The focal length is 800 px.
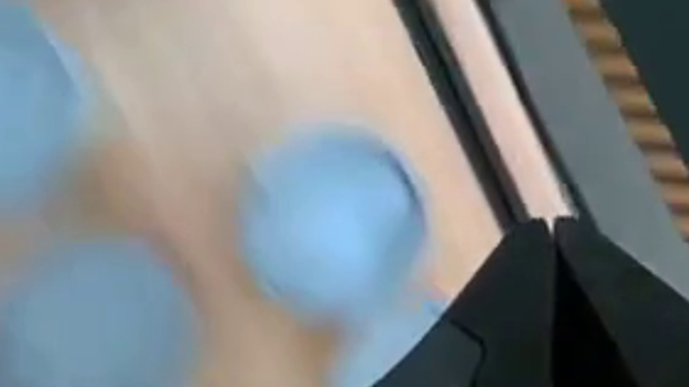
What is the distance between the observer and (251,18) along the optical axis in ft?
1.051

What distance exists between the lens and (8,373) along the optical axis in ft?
0.872

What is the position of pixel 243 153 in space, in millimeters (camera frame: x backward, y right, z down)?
(-322, -38, -16)

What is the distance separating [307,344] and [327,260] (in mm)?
64

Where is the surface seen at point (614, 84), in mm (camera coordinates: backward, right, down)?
(-1274, 451, -181)

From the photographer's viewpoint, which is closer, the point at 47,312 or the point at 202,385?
the point at 47,312

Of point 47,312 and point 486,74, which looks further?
point 486,74

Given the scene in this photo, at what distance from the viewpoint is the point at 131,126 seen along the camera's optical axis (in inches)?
12.43

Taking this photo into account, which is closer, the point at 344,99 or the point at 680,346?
the point at 680,346

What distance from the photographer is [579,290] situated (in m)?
0.081

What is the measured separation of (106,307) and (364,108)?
0.123 metres

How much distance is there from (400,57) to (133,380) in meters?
0.157

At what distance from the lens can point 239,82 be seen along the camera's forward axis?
0.321 metres

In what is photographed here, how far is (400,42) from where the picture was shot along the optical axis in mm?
328

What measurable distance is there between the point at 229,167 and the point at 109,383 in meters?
0.091

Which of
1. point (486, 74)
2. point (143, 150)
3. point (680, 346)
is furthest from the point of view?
point (486, 74)

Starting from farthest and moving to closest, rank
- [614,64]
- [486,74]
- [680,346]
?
1. [614,64]
2. [486,74]
3. [680,346]

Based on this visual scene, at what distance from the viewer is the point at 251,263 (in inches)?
10.65

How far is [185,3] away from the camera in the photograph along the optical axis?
316mm

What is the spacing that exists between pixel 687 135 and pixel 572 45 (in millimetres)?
263

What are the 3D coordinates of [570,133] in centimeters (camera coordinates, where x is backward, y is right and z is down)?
(-127.3, 37.2, -9.8)

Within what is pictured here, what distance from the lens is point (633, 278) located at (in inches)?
3.26

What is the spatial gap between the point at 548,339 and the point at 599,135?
50.31 inches
